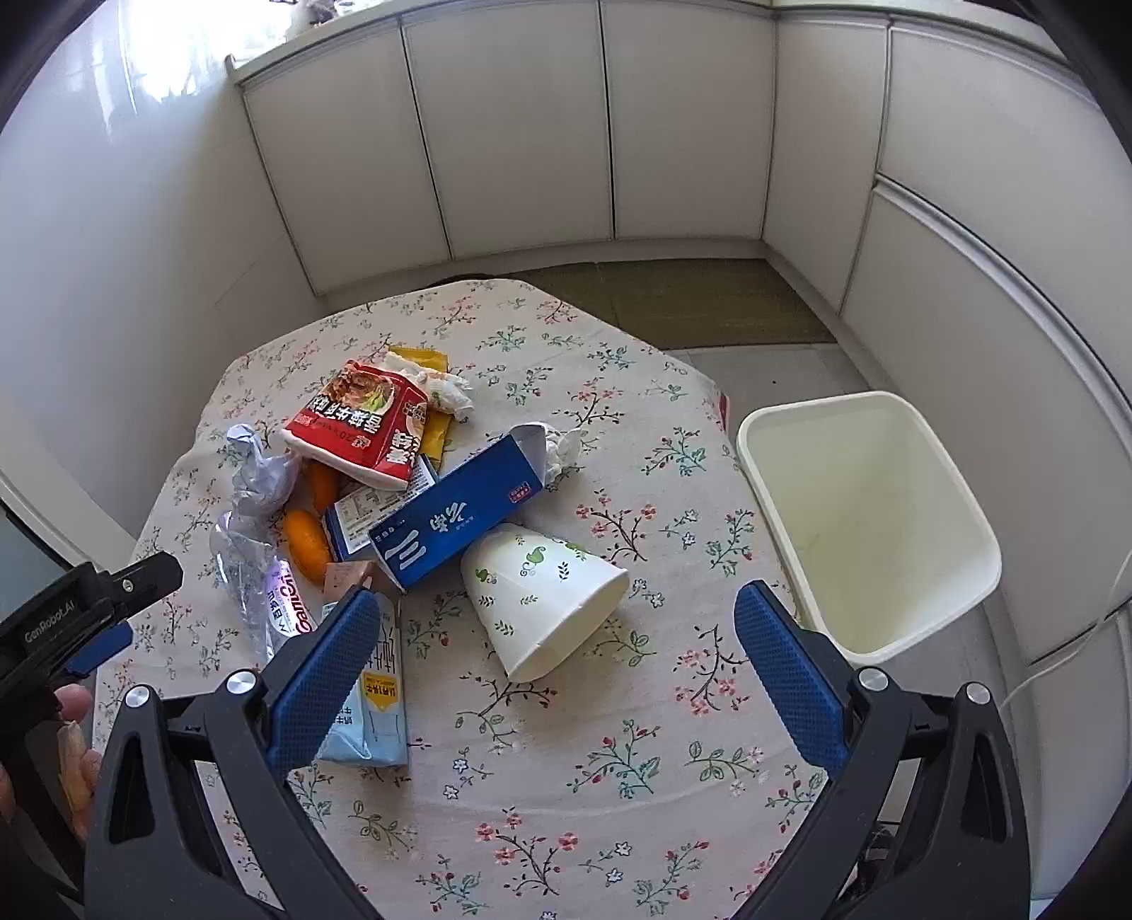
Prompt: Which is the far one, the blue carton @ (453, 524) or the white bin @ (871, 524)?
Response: the white bin

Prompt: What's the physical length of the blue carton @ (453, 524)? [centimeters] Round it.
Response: 10 centimeters

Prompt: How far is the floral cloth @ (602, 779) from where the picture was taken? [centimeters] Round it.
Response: 19 centimeters

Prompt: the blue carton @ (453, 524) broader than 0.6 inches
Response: yes

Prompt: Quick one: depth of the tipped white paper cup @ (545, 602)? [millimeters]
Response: 221 millimeters

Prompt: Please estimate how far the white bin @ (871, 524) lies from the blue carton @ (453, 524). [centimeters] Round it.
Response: 45 centimeters

